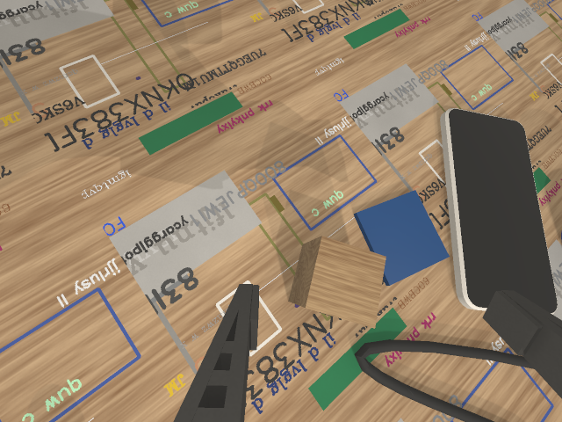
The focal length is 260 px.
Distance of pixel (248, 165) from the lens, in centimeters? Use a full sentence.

From the viewpoint of this photo, pixel (248, 165) is 18 cm away.

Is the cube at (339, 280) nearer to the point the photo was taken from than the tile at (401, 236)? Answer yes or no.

Yes.

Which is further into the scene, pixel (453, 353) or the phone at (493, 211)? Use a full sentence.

Of pixel (453, 353) and the phone at (493, 211), the one sitting further away is the phone at (493, 211).

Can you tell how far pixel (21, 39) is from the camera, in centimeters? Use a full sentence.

From the viewpoint of this photo, pixel (21, 39) is 17 cm away.

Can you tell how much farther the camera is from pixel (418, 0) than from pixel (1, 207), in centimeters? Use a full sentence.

Taking pixel (1, 207) as the reference, pixel (418, 0) is farther away by 11 cm.

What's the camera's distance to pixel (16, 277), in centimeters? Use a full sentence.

In this image, the depth of pixel (16, 277) is roughly 13 cm.

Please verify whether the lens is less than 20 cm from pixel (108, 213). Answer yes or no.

Yes.

